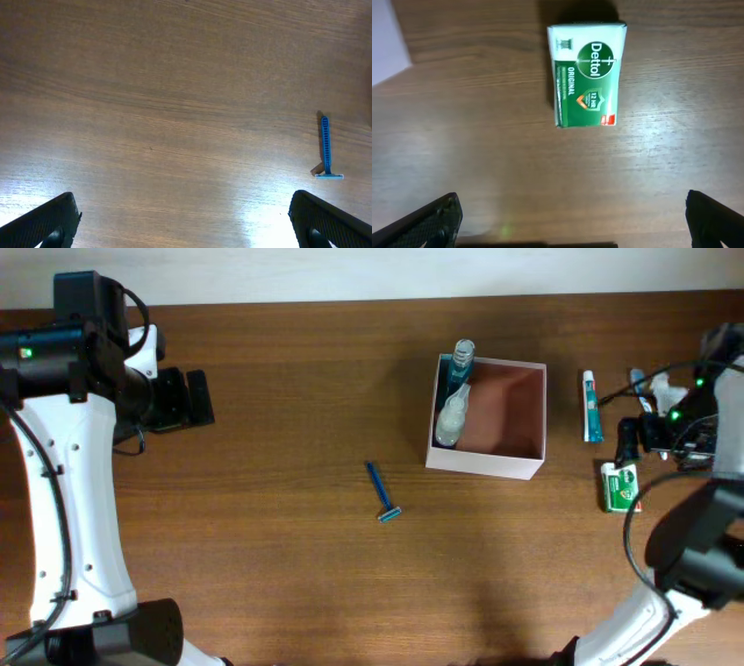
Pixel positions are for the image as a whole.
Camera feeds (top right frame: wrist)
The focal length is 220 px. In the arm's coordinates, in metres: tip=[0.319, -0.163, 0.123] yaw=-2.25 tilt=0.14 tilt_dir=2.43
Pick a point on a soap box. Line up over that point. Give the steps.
Soap box: pixel (587, 77)
Going straight down, the gripper lands at: (568, 98)
Offset right in the picture ≈ 0.014 m
Offset up in the picture ≈ 0.018 m
Picture right, in the arm's axes = (cos(yaw), sin(yaw)) = (cos(-2.25), sin(-2.25)) = (-0.628, -0.778)
Picture up, in the arm's axes = (-sin(yaw), cos(yaw)) = (0.778, -0.628)
Move = offset right · picture right + offset up · picture up = 0.014 · (-0.628, -0.778) + 0.018 · (0.778, -0.628) = (0.005, -0.022) m
New position = tip + move = (0.319, -0.163) + (0.005, -0.022) = (0.324, -0.185) m
Length of the move = √(0.005² + (-0.022)²) = 0.023 m
Already lined up (within 0.02 m)? 0.023 ≥ 0.02, so no
